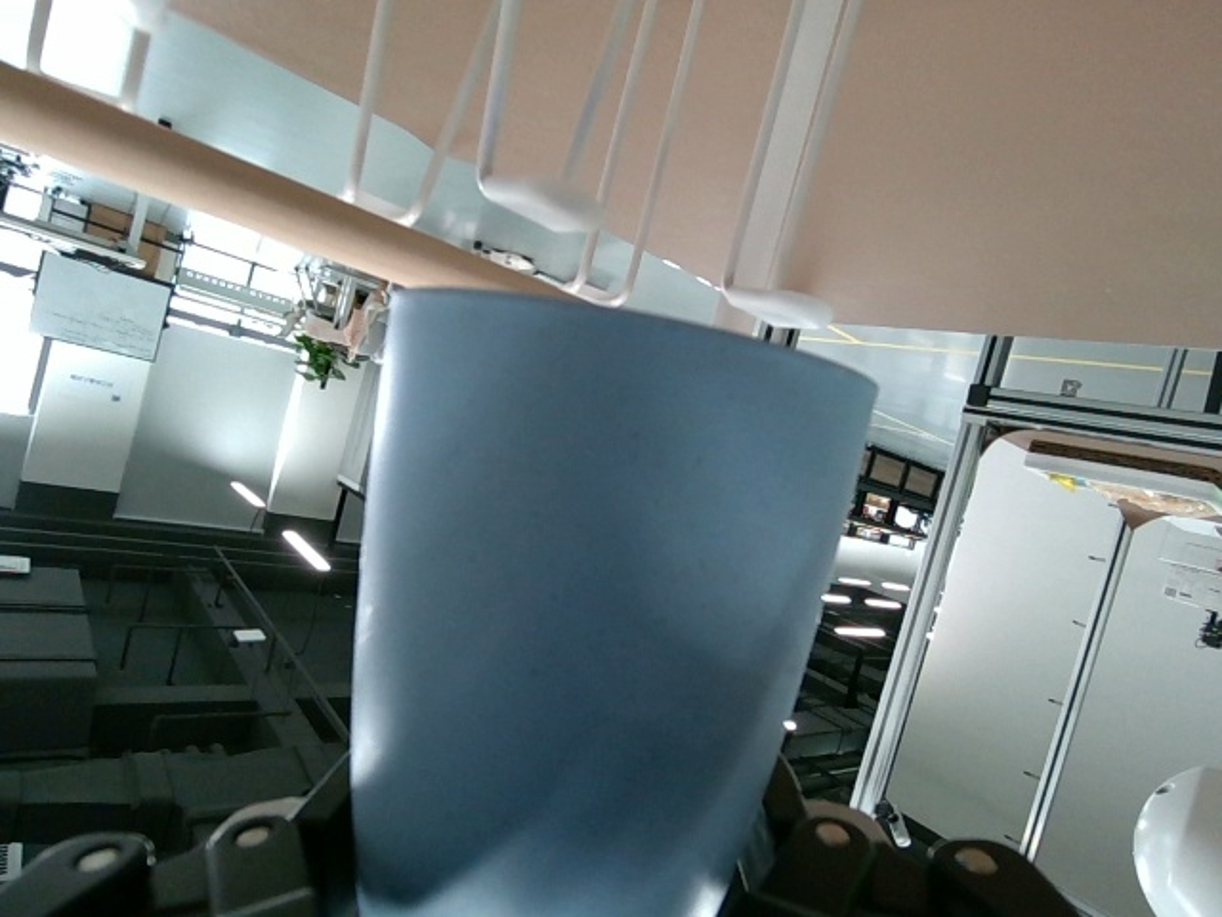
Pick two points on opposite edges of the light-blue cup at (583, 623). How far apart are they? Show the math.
True size ≈ 6.4 cm
Endpoints: (358, 596), (807, 650)
Size in the image = √((807 − 358)² + (650 − 596)²) = 452 px
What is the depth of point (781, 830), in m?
0.12
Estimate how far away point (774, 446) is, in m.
0.09
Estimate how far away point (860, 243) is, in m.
0.58
